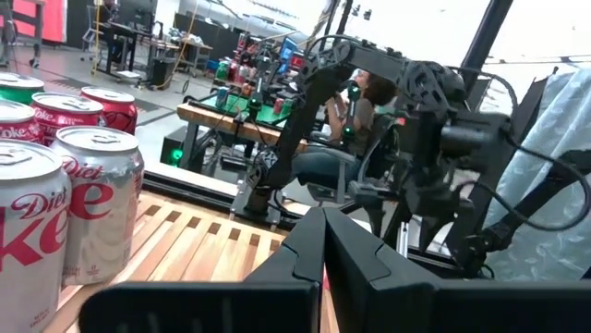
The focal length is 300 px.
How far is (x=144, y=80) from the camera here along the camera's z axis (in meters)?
4.93

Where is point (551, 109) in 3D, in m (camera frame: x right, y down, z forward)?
(1.591, -0.370, 1.849)

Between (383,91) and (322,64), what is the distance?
1480 mm

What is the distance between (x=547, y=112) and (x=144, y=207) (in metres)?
2.35

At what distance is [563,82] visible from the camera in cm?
192.0

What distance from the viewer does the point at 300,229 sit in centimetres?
8.4

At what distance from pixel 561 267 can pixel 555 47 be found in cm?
273.6

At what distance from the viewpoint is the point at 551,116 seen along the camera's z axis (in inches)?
72.94

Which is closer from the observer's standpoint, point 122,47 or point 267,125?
point 267,125

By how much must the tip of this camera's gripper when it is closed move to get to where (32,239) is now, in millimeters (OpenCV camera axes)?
(-161, 21, 59)

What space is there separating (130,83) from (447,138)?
5469 mm

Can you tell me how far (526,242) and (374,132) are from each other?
141.6 cm

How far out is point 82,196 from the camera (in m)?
0.22

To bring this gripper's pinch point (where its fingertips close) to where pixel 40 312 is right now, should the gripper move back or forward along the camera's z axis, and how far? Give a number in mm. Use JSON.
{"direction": "forward", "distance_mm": 87}

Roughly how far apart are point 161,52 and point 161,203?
5.35 m

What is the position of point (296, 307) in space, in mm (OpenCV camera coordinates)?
(0, 16, 35)

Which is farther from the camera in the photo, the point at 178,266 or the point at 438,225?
the point at 438,225

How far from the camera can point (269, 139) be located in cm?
165.2

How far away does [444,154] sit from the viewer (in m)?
0.40

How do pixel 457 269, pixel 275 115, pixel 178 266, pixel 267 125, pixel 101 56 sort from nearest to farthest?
pixel 178 266 < pixel 457 269 < pixel 267 125 < pixel 275 115 < pixel 101 56

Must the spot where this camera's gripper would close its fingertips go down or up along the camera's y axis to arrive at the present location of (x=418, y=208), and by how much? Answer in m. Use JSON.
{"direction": "down", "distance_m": 0.035}

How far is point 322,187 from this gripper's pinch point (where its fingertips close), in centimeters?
204.9

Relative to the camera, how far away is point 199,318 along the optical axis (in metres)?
0.04

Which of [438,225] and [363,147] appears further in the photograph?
[363,147]

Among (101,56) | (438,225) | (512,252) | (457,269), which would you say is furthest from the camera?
(101,56)

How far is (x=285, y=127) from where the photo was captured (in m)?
0.68

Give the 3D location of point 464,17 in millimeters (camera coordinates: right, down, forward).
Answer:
(2347, -2134, 4168)
